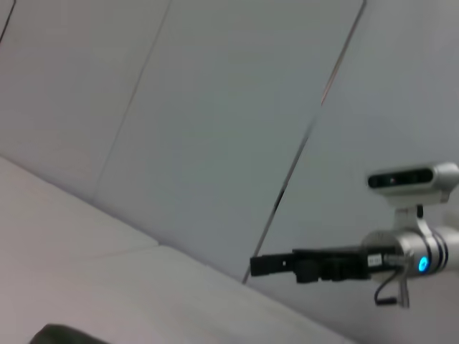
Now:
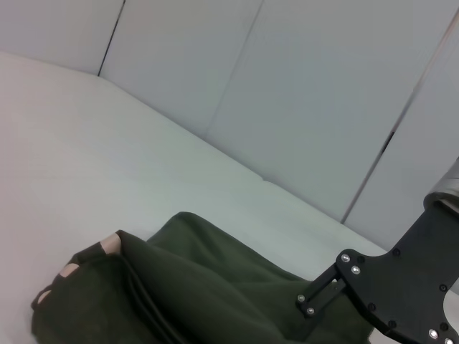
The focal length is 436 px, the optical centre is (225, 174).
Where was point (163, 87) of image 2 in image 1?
[40, 147]
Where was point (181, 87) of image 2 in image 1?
[61, 147]
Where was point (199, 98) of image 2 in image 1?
[82, 159]
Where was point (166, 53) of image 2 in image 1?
[43, 111]
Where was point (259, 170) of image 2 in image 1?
[154, 233]
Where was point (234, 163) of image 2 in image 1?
[125, 228]
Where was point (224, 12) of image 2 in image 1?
[106, 69]
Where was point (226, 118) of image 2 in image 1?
[115, 179]
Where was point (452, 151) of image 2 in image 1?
[339, 206]
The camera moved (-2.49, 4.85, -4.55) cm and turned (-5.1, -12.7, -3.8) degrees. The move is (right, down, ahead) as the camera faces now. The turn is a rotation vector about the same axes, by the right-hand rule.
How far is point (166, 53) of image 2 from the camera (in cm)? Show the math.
Match in image 1: (43, 111)
Lens distortion: small
With the camera's turn undone = (43, 111) rotated by (5.1, 12.7, 3.8) degrees = (152, 68)
Parallax in y = 68 − 53 = 15 px
Pixels from centre = 68 − 174 = -106 px
Depth = (focal length × move down − pixels from centre × move ahead) / parallax = (436 × 4.85 − (-106) × (-4.55)) / 15 = (2114.6 − 482.3) / 15 = 1632.3 / 15 = 108.8 cm
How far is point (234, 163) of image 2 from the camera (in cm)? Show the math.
Match in image 1: (125, 228)
Lens distortion: small
With the camera's turn undone = (125, 228) rotated by (5.1, 12.7, 3.8) degrees = (222, 185)
Parallax in y = 185 − 163 = 22 px
Pixels from centre = 185 − 174 = 11 px
Depth = (focal length × move down − pixels from centre × move ahead) / parallax = (436 × 4.85 − 11 × (-4.55)) / 22 = (2114.6 − (-50.05)) / 22 = 2164.65 / 22 = 98.4 cm
